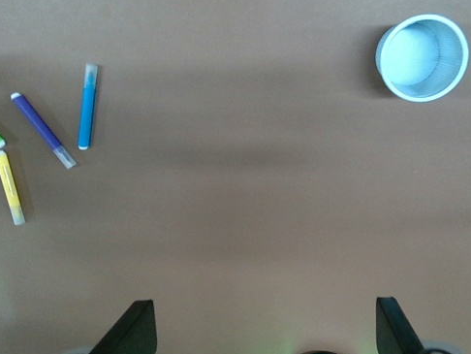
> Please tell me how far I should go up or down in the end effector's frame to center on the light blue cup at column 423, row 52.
Go 0.170 m up.
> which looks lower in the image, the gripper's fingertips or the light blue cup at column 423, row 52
In the image, the gripper's fingertips appear lower than the light blue cup at column 423, row 52.
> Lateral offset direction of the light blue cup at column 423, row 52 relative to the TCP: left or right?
Right, I think.
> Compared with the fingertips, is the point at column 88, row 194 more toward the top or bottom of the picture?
The point at column 88, row 194 is closer to the top edge than the fingertips.
